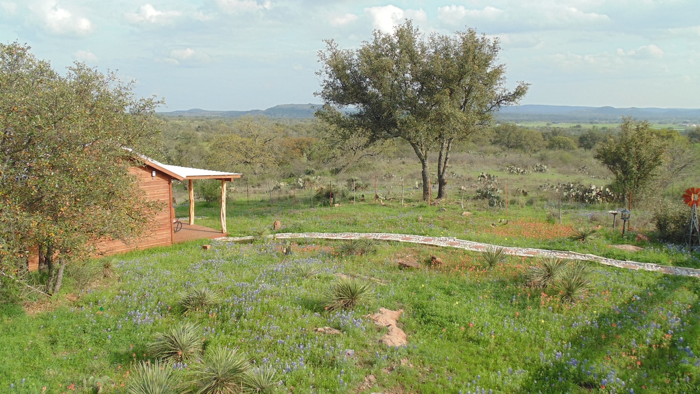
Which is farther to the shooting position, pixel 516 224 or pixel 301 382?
pixel 516 224

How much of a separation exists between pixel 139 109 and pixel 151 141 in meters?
1.44

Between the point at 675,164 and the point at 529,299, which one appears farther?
the point at 675,164

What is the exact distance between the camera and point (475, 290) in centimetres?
965

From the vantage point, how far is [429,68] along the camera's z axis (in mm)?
20781

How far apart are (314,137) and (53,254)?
180ft

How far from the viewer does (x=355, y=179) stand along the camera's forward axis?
33.6 metres

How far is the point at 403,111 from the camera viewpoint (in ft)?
71.3

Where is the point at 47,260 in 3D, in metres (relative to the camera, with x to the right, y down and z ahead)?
(-6.73, 1.41, 8.90)

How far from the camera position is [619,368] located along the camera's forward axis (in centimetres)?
629

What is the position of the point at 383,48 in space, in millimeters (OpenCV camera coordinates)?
(1805, -8021, 21531)

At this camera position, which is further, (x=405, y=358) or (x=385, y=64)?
(x=385, y=64)

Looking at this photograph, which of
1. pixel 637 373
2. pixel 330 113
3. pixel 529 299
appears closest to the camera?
pixel 637 373

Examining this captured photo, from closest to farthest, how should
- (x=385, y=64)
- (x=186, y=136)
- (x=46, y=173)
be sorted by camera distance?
(x=46, y=173) → (x=385, y=64) → (x=186, y=136)

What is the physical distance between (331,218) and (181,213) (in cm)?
1002

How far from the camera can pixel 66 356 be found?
6723 millimetres

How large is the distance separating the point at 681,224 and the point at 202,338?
51.5 feet

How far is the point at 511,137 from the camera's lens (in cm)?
6406

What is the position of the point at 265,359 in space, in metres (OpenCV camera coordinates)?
(-1.36, 2.60, 6.40)

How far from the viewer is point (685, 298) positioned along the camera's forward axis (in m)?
8.94

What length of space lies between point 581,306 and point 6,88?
12501 mm

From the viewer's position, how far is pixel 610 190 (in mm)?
24906

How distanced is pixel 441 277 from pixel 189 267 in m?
7.14
